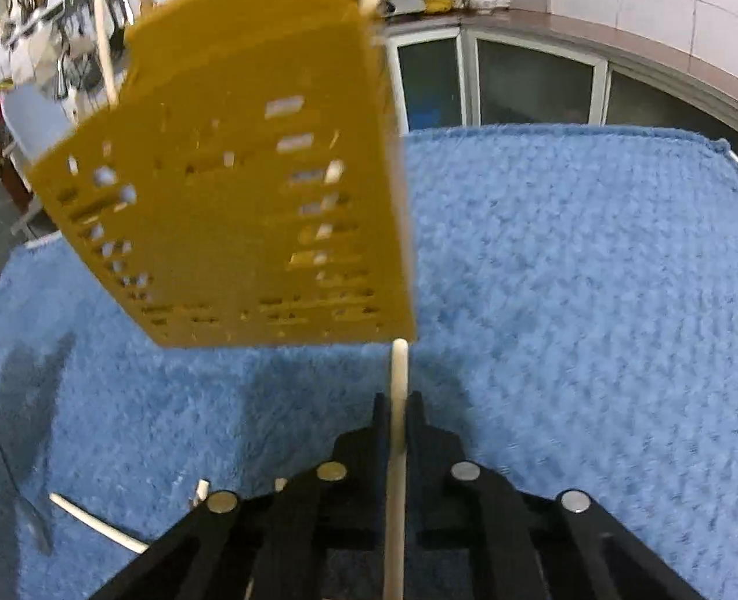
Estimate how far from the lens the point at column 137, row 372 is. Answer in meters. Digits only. 0.176
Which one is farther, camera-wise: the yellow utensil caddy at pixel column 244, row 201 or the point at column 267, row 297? point at column 267, row 297
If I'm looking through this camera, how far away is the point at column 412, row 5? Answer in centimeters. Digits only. 87.0
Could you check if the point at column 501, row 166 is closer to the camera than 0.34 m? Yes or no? yes
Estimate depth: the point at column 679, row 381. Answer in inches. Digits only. 4.4
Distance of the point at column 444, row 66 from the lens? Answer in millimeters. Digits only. 1015
